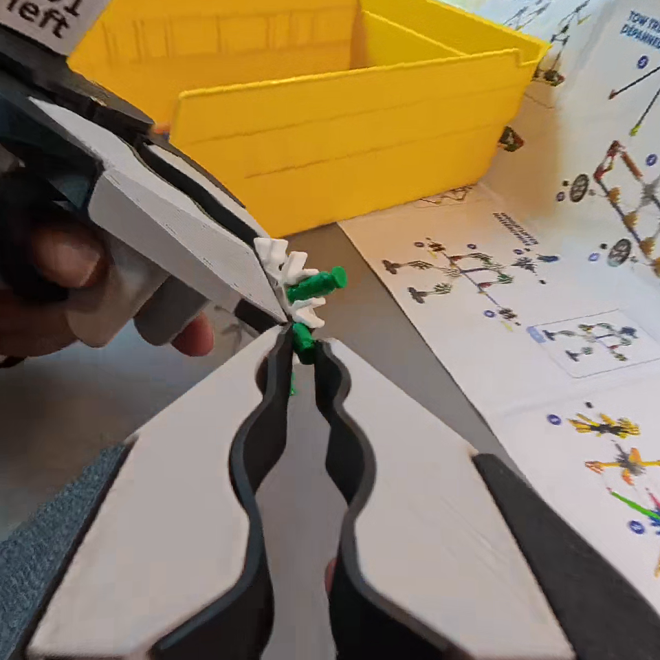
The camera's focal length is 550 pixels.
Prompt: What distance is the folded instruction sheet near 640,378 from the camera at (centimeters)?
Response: 31.5 centimeters

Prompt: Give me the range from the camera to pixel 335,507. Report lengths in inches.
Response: 8.8 inches

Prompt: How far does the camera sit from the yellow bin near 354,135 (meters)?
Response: 0.354 meters

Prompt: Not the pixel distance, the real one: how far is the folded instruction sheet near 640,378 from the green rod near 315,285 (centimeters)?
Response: 24.3 centimeters

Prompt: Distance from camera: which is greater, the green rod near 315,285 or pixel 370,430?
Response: The green rod near 315,285

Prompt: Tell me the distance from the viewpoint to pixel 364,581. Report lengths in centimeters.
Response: 6.9 centimeters

